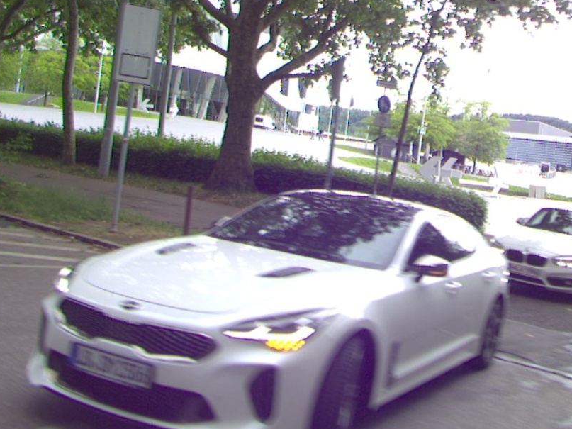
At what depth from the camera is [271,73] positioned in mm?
21259

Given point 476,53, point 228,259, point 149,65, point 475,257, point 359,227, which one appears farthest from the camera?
point 476,53

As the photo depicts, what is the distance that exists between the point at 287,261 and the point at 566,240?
25.7 ft

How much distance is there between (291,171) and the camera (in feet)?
68.6

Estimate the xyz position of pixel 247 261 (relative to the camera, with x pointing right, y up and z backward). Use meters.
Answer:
(-0.21, -0.27, -4.36)

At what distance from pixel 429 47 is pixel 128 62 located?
7948 mm

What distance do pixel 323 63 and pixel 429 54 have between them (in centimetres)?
453

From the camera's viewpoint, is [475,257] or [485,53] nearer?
[475,257]

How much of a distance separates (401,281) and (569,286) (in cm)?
673

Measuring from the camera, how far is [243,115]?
2061cm

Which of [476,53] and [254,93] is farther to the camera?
[254,93]

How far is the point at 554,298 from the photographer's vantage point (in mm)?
10644

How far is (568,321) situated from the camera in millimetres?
8947

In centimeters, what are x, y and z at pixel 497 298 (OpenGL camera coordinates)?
(193, -75, -620)

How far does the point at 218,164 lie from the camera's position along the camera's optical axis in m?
21.0

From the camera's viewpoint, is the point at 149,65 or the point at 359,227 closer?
the point at 359,227

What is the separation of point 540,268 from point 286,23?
16.1m

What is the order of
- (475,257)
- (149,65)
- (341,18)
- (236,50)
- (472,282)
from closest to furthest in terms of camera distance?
(472,282), (475,257), (149,65), (236,50), (341,18)

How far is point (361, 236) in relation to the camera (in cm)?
702

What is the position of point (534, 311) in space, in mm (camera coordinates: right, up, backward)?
(3469, -1329, -9407)

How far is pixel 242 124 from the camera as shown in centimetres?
2061

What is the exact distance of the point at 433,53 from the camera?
18070 millimetres

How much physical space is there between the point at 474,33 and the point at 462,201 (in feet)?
14.3
